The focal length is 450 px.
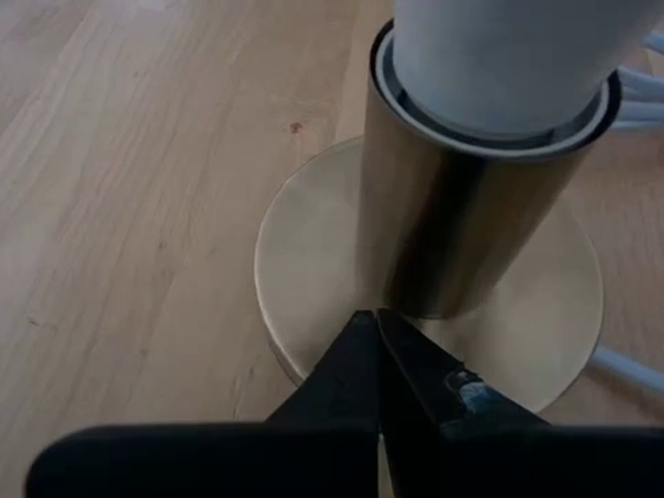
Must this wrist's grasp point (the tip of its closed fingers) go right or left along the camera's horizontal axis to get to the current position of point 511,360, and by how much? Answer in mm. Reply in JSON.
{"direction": "right", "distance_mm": 36}

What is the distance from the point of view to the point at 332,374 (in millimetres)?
72

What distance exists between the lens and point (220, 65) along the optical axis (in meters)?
0.191

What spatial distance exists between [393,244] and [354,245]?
0.032 metres

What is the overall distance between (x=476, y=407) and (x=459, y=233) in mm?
35

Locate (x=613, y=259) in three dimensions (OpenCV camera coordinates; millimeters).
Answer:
(91, 3, 143)

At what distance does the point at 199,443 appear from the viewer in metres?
0.035

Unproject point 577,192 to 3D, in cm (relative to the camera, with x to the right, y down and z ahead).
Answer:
(8.7, -2.0, 15.8)

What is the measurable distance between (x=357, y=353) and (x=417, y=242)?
0.088ft

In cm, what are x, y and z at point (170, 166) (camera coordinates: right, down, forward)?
(-5.8, -3.0, 16.3)

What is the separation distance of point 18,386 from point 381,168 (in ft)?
0.379

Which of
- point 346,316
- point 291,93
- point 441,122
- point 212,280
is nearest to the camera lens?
point 441,122

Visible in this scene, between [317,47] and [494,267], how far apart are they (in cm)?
14.1

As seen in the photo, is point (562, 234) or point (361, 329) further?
point (562, 234)

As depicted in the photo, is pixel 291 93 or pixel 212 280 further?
pixel 291 93

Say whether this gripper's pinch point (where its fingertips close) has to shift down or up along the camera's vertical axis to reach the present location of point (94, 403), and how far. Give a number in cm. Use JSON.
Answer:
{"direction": "down", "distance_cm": 2.2}

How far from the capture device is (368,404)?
63 millimetres

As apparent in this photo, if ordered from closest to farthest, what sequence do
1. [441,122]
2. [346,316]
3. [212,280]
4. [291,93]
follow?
[441,122] → [346,316] → [212,280] → [291,93]

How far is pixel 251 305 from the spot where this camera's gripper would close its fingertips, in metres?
0.043

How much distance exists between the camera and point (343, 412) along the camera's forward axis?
2.37 inches

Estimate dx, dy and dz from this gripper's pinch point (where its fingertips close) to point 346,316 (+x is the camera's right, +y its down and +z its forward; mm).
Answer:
(-7, -2, 9)

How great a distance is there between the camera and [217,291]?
0.450 feet

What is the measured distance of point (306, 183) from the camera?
0.458ft

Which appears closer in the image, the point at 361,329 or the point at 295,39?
the point at 361,329

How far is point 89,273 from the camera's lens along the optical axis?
140mm

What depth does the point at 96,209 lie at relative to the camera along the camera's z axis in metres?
0.153

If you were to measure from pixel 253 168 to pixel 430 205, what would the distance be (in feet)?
0.312
